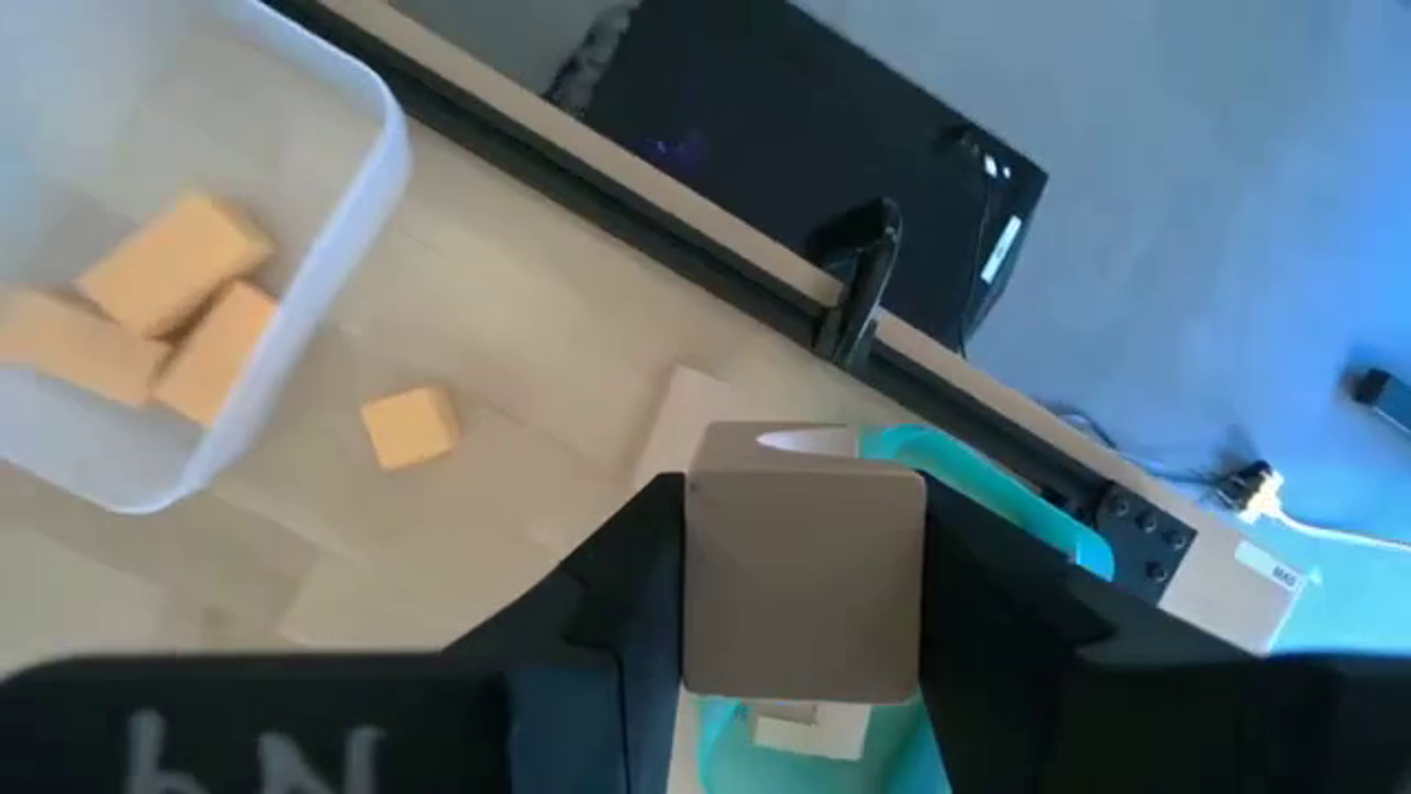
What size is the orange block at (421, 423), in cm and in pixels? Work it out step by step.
Physical size ≈ 3.6 cm
Edges: (372, 440), (453, 412)
Apparent size = sqrt((453 - 372)^2 + (440 - 412)^2) = 86 px
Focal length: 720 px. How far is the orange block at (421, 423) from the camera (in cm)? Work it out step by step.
Distance from the camera = focal length * physical size / apparent size = 720 * 3.6 / 86 = 30.1 cm
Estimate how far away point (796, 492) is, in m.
0.096
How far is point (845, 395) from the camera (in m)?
0.370
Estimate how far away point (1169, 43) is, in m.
1.221
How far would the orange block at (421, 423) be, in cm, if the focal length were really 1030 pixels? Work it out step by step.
Distance from the camera = focal length * physical size / apparent size = 1030 * 3.6 / 86 = 43.1 cm
